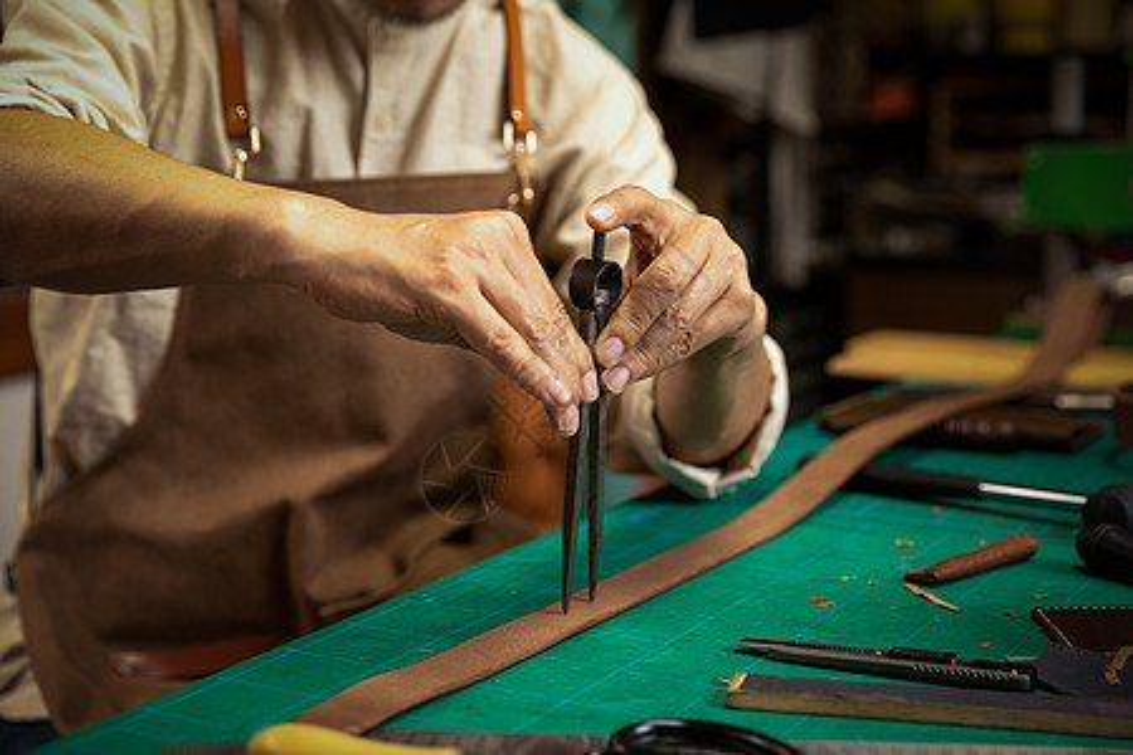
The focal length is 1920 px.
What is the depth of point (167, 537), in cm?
123.3
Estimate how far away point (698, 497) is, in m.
1.259
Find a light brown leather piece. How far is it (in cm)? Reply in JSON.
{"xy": [716, 544], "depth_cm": 113.2}
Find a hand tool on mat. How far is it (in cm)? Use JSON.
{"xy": [592, 424], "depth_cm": 104.4}
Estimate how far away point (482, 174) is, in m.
1.299
